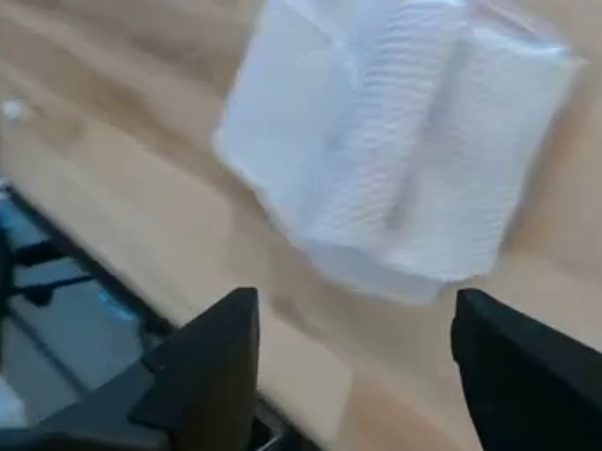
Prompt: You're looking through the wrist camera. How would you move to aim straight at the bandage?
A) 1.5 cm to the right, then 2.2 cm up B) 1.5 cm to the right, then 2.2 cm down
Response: A) 1.5 cm to the right, then 2.2 cm up

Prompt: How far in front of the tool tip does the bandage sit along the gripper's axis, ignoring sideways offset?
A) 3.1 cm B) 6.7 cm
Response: B) 6.7 cm

